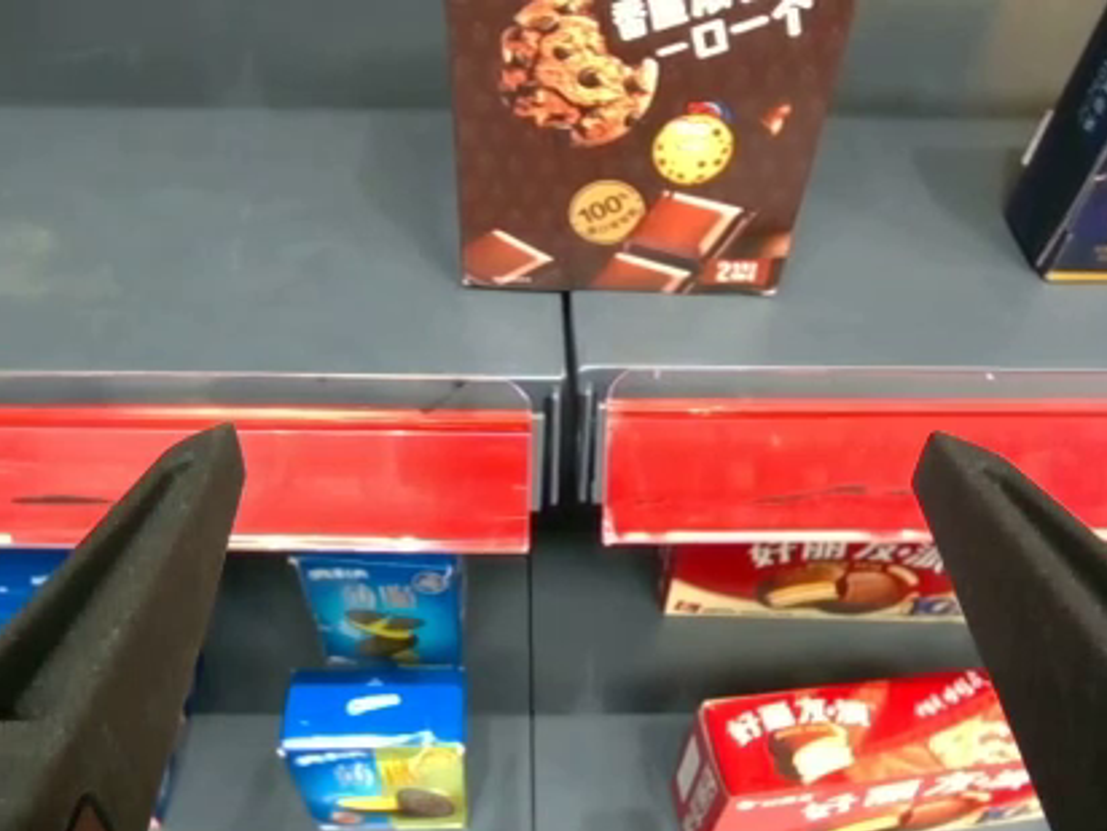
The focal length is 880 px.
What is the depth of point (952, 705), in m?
0.45
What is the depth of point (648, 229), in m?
0.22
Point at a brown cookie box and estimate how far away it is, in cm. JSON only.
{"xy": [638, 135], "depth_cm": 20.3}
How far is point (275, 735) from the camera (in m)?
0.56
